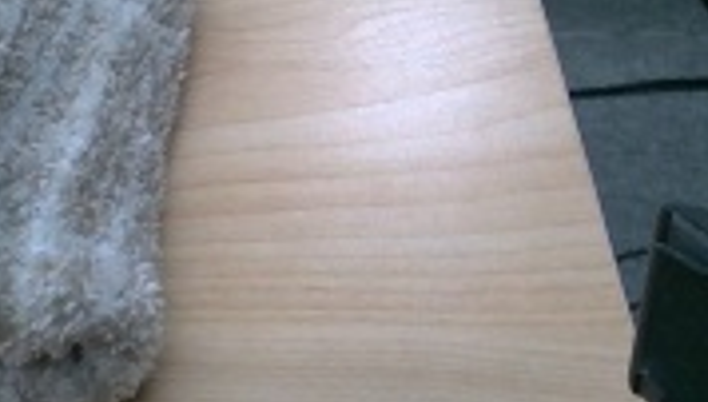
<question>Work out how far the spot at [534, 204] is from the camera's viewpoint.</question>
<answer>Roughly 19.0 centimetres from the viewpoint.</answer>
<question>The spot at [216, 292] or the spot at [256, 113]: which one is farther away from the camera?</question>
<answer>The spot at [256, 113] is more distant.</answer>
<question>Estimate depth: the spot at [300, 185].</question>
<answer>That's 19.5 centimetres.</answer>
<question>So how far away from us is the spot at [375, 89] in this picture?</question>
<answer>The depth is 22.1 centimetres.</answer>
<question>Can you tell how far the spot at [352, 37] is from the camera?</question>
<answer>Maybe 23.9 centimetres.</answer>
<question>At what distance from the camera does the spot at [471, 73] appear?</question>
<answer>Around 22.6 centimetres.</answer>
